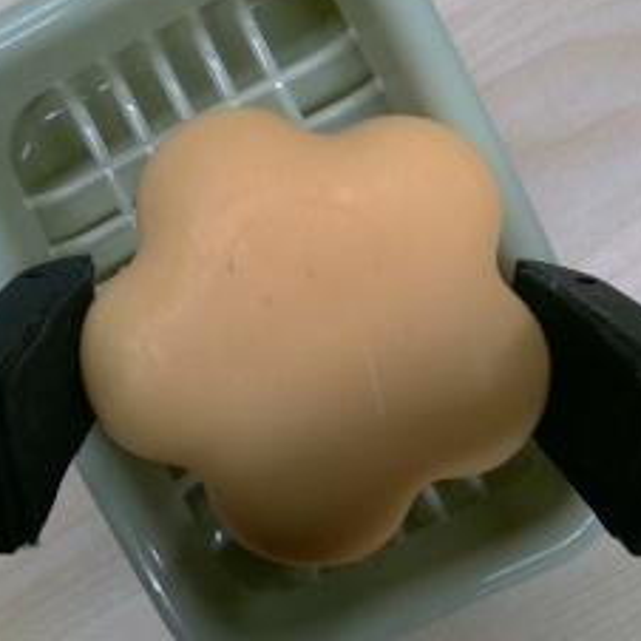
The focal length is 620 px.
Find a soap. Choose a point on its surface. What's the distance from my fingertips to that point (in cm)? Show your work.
Where the fingertips would meet: pixel (316, 312), depth ≈ 11.2 cm
Soap: pixel (316, 355), depth ≈ 7.5 cm
Ahead = object depth - fingertip depth = 7.5 - 11.2 = -3.7 cm
Right of the fingertips ≈ -0.3 cm
Down from the fingertips ≈ 0.5 cm
Straight-line distance = √(ahead² + right² + down²) = √((-3.7)² + (-0.3)² + 0.5²) = 3.7 cm
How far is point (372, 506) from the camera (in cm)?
7.5
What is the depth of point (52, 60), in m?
0.10
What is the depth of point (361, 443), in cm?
7.4
